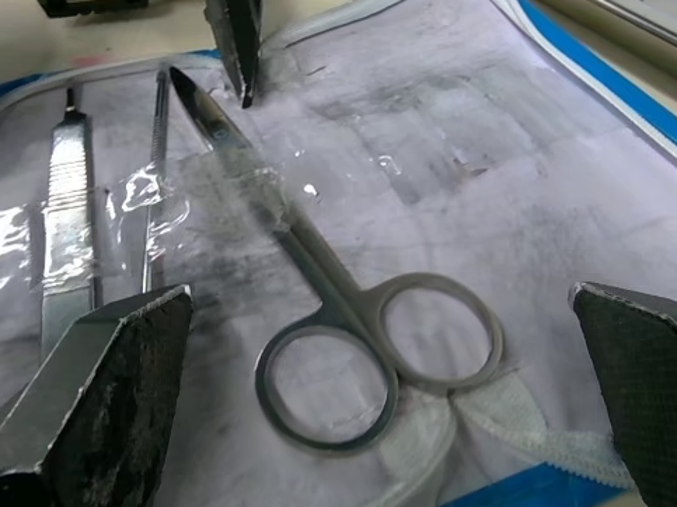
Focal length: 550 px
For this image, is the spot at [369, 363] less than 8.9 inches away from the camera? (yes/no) yes
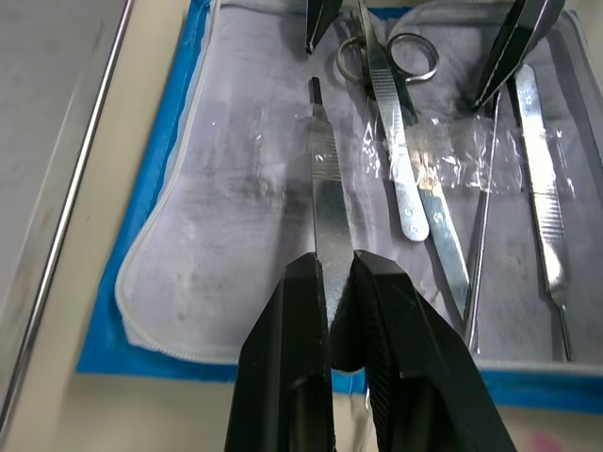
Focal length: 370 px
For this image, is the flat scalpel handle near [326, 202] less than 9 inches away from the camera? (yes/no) yes
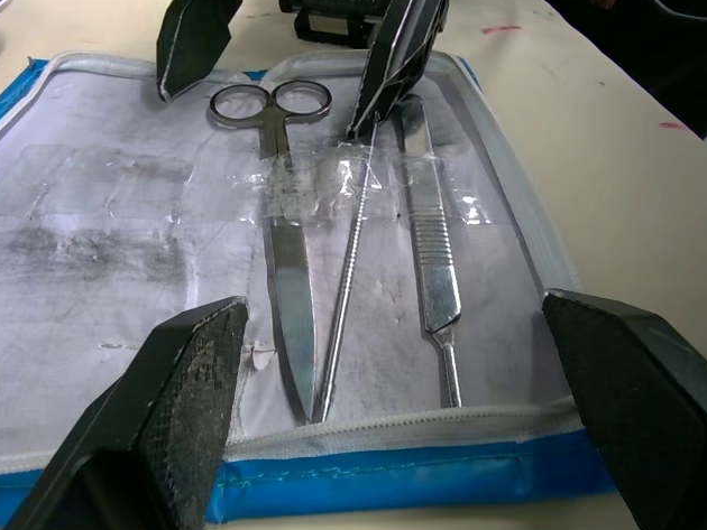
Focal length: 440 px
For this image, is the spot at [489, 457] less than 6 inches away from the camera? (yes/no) yes
